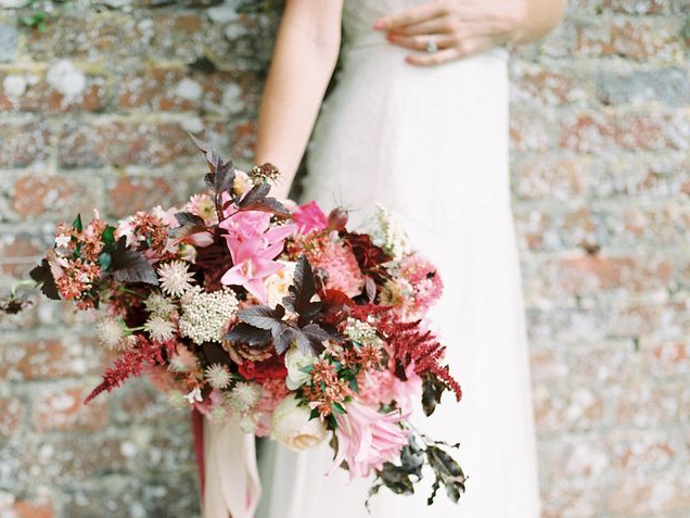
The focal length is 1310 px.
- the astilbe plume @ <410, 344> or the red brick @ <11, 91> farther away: The red brick.
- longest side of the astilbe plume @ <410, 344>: 0.5 ft.
